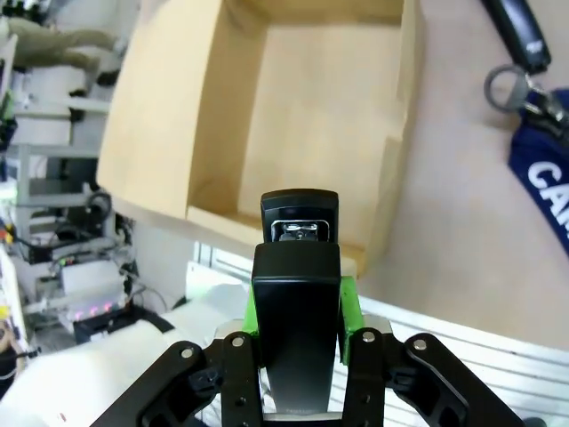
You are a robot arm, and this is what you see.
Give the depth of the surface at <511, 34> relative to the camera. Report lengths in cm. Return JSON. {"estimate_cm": 19.6}
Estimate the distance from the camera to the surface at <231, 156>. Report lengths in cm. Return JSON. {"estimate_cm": 34.9}
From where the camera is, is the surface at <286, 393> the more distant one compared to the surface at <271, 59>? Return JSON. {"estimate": false}
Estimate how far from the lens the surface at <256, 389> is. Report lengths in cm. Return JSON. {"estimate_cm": 8.5}
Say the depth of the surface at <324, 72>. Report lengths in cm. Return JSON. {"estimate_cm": 31.1}
